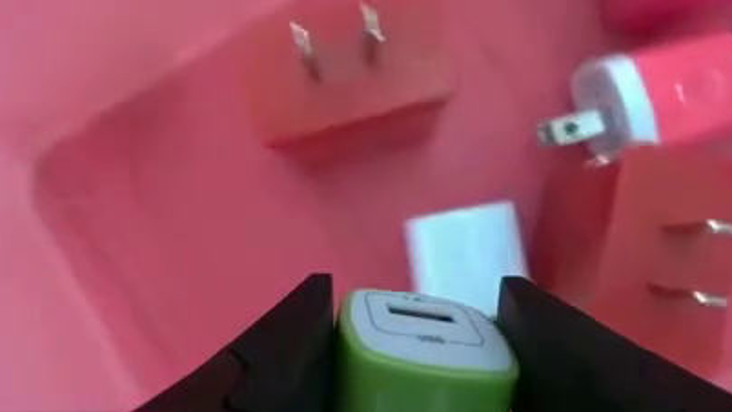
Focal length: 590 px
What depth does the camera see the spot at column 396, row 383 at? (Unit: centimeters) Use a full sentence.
Looking through the camera, the spot at column 396, row 383 is about 7.8 cm away.
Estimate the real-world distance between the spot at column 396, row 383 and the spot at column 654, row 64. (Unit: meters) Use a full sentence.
As the crow flies, the spot at column 396, row 383 to the spot at column 654, row 64 is 0.108 m.
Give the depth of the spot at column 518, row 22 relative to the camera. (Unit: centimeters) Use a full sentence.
The spot at column 518, row 22 is at a depth of 17.9 cm.
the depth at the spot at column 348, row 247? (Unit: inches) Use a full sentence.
The depth of the spot at column 348, row 247 is 6.9 in.
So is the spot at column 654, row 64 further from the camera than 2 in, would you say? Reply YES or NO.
YES.
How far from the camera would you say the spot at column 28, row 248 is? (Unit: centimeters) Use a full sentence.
The spot at column 28, row 248 appears at a camera distance of 17.3 cm.
